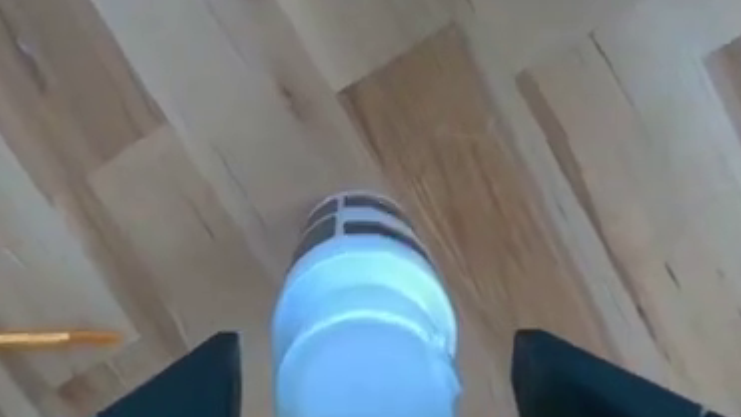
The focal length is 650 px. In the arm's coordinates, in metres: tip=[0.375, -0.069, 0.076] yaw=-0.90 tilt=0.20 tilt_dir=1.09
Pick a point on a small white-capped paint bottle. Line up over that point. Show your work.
Small white-capped paint bottle: at (364, 354)
Going straight down, the gripper lands at: (391, 352)
Gap right in the image: about -0.004 m
Gap up in the image: about 0.005 m
Image right, in the arm's axes = (cos(yaw), sin(yaw)) = (cos(-0.90), sin(-0.90)) = (0.622, -0.783)
Image up, in the arm's axes = (-sin(yaw), cos(yaw)) = (0.783, 0.622)
Move = gap right * image right + gap up * image up = -0.004 * (0.622, -0.783) + 0.005 * (0.783, 0.622) = (0.001, 0.006) m
New position = tip + move = (0.375, -0.069) + (0.001, 0.006) = (0.376, -0.063) m
Length of the move = sqrt(0.001^2 + 0.006^2) = 0.006 m
Lined up to begin with (within 0.02 m)? 0.006 < 0.02, so yes
